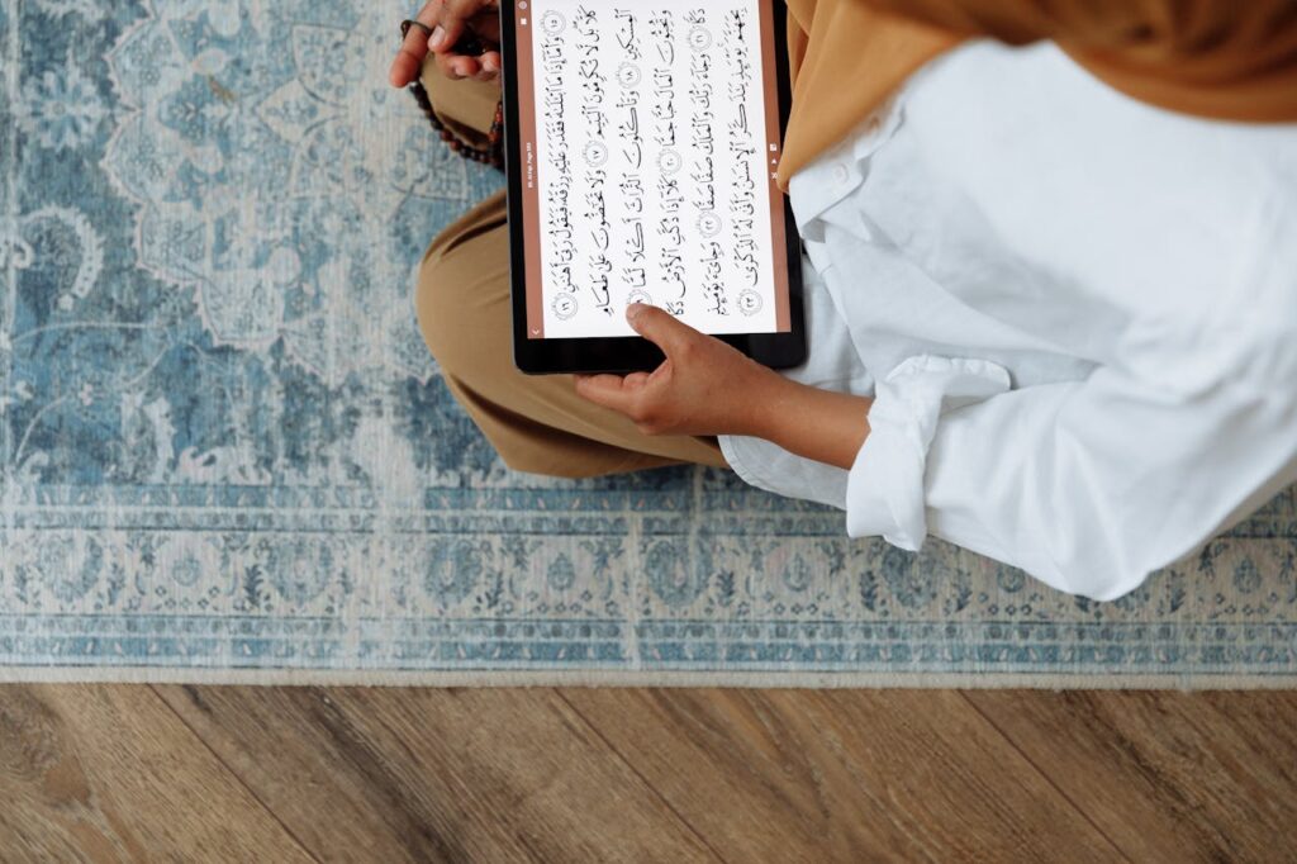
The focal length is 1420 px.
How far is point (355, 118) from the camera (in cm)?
120.8
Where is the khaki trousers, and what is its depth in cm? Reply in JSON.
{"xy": [487, 340], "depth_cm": 101.1}
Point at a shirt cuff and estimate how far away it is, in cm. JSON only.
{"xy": [910, 442], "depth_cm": 80.7}
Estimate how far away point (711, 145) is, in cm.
93.3
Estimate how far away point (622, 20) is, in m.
0.931
